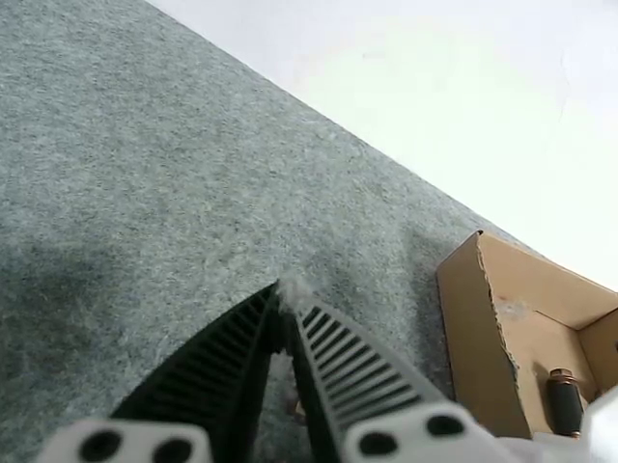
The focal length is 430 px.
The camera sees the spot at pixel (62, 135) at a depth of 10.5 inches.
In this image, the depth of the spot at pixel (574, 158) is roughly 15.4 inches.
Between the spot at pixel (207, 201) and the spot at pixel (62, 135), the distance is 3.7 inches.
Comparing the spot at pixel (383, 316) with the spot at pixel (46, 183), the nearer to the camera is the spot at pixel (46, 183).
